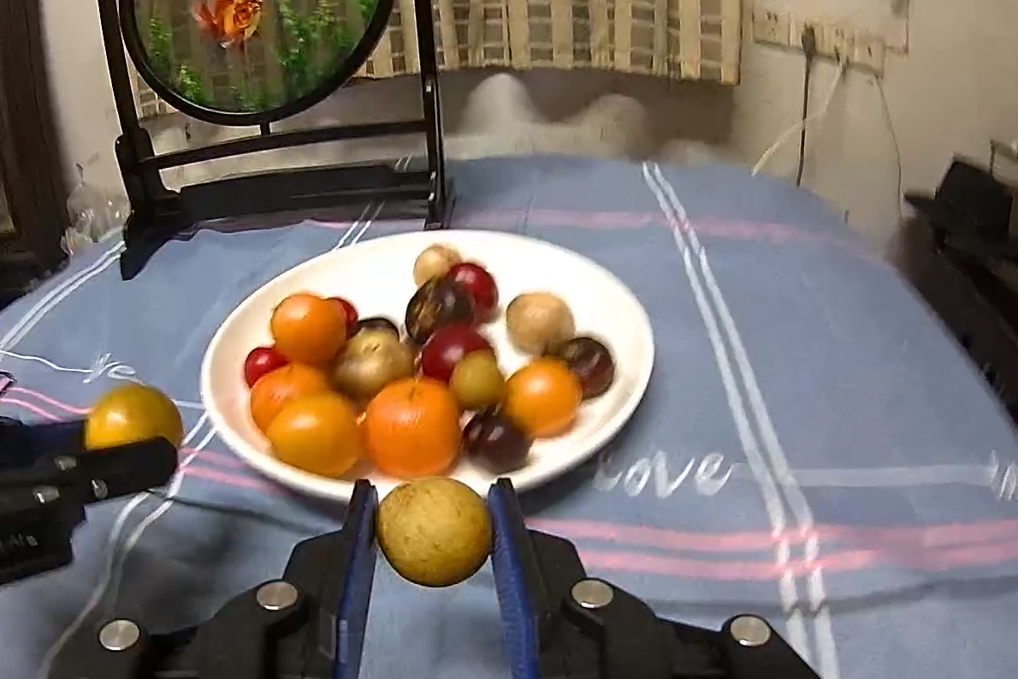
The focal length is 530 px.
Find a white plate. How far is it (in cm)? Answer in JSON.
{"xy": [372, 272], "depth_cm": 38.6}
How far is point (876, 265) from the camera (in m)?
0.357
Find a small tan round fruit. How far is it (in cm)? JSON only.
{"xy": [434, 531], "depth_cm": 10.2}
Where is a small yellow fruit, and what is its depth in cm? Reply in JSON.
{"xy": [134, 411], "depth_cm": 16.5}
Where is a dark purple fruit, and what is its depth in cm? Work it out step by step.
Pixel: (495, 443)
Opposite edges: (476, 462), (515, 424)
Apparent size = sqrt((515 - 476)**2 + (462 - 424)**2) = 54 px
Actual size ~ 2.4 cm
Depth = focal length * actual size / apparent size = 530 * 2.4 / 54 = 23.6 cm
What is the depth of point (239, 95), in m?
0.451
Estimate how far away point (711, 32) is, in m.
0.711
